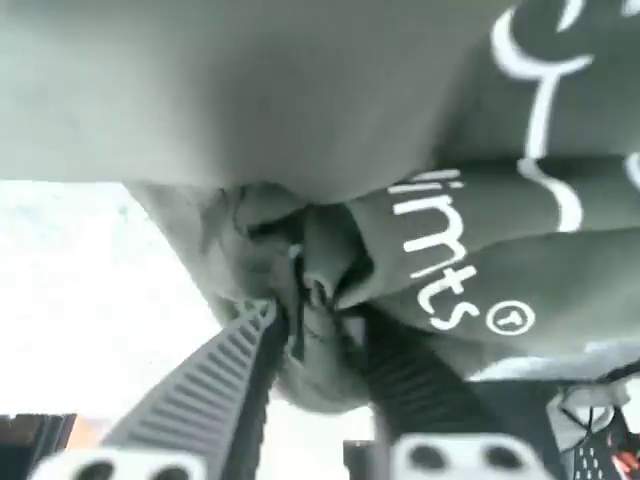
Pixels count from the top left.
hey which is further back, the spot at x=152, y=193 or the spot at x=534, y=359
spot at x=534, y=359
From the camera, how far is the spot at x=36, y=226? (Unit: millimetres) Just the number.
138
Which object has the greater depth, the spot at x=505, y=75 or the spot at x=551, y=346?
spot at x=551, y=346
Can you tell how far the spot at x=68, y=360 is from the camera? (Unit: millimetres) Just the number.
217
